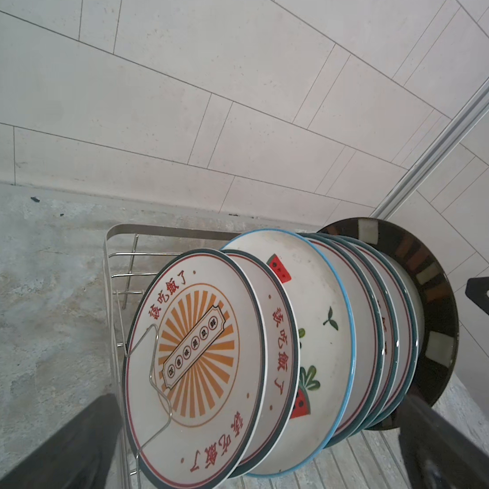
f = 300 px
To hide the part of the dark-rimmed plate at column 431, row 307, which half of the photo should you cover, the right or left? right
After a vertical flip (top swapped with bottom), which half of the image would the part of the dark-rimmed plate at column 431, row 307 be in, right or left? right
